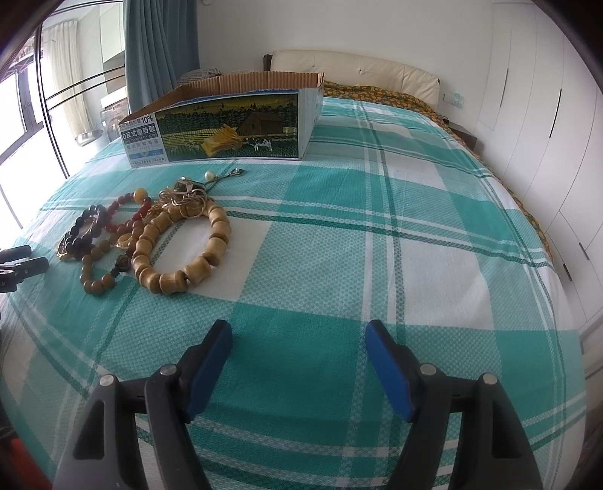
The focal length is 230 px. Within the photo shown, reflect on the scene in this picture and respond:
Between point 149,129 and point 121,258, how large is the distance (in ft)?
0.66

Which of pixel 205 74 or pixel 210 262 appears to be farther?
pixel 205 74

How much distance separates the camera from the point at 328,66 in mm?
1544

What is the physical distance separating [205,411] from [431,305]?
143 mm

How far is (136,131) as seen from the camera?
8.83 inches

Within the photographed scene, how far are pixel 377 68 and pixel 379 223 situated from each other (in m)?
2.26

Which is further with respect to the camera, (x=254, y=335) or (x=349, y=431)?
(x=254, y=335)

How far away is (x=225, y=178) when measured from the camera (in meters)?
0.23

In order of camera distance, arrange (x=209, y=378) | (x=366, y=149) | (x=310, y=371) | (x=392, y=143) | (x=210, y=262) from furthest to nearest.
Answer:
(x=392, y=143)
(x=366, y=149)
(x=210, y=262)
(x=310, y=371)
(x=209, y=378)

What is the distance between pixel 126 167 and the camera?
0.909 ft

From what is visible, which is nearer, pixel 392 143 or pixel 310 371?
pixel 310 371

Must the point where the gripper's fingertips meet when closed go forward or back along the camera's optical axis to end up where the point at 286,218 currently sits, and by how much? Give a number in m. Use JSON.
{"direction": "forward", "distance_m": 0.050}

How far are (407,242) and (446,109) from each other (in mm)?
2679

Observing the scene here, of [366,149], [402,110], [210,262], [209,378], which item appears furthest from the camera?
[402,110]

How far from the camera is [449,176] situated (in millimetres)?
242

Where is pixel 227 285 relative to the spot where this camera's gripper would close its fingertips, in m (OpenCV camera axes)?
(-0.044, -0.021, 0.010)

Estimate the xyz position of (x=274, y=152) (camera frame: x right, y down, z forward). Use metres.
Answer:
(-0.026, -0.124, 0.244)

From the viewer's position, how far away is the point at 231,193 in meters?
0.20

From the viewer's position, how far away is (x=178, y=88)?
31.8 centimetres

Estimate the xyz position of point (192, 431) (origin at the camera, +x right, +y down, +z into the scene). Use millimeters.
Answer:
(-51, 83, 81)

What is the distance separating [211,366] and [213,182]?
0.634ft

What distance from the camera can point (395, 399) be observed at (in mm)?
68

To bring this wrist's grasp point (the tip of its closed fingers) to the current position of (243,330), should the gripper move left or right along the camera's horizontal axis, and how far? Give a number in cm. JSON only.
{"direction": "left", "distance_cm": 3.0}

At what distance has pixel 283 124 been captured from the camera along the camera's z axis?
216 millimetres

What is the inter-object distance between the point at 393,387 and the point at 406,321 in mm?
58

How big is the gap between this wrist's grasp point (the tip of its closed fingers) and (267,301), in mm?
22

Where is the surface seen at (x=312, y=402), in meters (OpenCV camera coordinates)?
(0.007, 0.067, 0.095)
